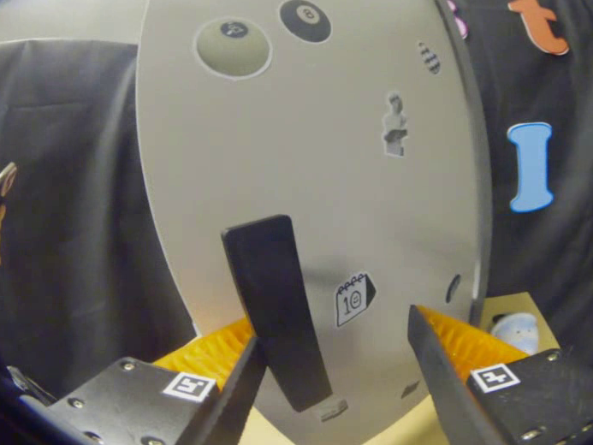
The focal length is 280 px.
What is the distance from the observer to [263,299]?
12.0 cm

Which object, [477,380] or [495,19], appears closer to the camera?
[477,380]

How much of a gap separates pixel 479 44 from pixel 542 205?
0.682m

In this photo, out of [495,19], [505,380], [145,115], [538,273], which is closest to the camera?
[505,380]

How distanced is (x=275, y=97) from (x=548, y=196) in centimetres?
101.6

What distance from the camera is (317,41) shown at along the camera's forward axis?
0.517 feet

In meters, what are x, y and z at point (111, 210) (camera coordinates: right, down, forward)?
(-0.620, -0.034, 0.788)

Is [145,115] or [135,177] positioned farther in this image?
[135,177]

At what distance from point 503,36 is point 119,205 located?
1.453m

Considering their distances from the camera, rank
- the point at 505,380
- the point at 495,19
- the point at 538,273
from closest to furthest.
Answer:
the point at 505,380 < the point at 495,19 < the point at 538,273

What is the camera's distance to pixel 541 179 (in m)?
0.667

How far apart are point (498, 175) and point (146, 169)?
38.58 inches

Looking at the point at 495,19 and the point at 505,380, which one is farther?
the point at 495,19

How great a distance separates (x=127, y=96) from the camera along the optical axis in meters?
0.792

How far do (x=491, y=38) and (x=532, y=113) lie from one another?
327 mm

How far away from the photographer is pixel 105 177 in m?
0.767

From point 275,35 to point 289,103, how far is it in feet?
0.178

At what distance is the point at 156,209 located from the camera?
115 mm

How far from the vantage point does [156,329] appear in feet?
2.947

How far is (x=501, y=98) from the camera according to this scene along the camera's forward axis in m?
0.638

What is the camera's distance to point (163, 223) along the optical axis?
0.117 metres

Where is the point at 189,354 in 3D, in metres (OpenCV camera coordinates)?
(-0.048, 0.065, 0.102)

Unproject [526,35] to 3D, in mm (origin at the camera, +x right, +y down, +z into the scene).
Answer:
(743, -722, 478)
